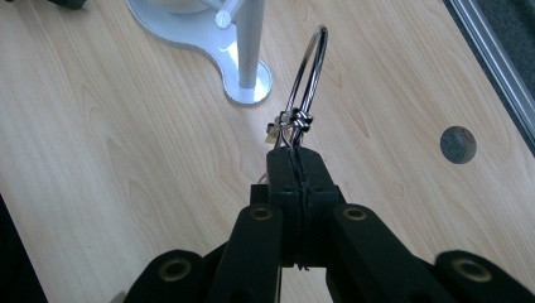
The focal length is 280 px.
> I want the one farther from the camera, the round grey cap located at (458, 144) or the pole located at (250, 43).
the round grey cap
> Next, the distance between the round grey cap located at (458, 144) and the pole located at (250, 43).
about 30.0 cm
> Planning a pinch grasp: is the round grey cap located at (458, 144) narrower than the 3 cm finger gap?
no
